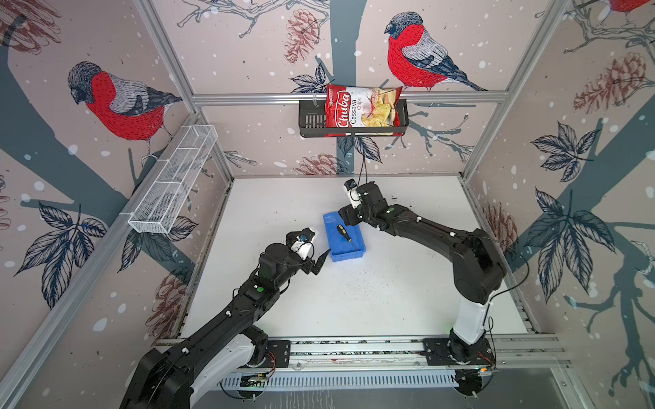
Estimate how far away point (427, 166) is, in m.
1.23
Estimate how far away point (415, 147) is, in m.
1.16
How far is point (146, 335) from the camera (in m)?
0.74
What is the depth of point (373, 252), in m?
0.98
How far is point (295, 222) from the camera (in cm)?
106.7
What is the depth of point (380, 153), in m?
1.20
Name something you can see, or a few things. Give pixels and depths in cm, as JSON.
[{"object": "white wire mesh basket", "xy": [159, 208], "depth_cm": 71.7}]
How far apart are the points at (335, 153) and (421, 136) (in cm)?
39.9
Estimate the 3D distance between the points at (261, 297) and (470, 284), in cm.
45.6
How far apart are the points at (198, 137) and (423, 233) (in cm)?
87.5
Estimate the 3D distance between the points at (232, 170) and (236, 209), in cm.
23.3
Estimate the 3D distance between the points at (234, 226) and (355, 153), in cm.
63.6
